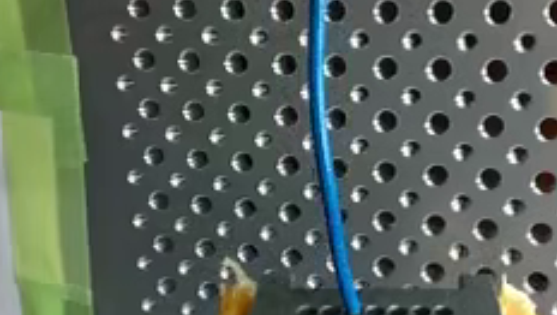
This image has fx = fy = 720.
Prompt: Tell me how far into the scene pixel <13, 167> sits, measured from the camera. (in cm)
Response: 34.3 cm

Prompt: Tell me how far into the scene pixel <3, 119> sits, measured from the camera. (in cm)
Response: 33.8 cm

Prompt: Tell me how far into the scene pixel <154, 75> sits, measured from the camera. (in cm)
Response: 30.4 cm

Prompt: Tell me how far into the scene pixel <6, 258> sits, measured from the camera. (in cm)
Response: 36.1 cm

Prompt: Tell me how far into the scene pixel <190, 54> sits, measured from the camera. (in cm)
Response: 29.9 cm

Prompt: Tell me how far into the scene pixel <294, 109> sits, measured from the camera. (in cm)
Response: 28.6 cm

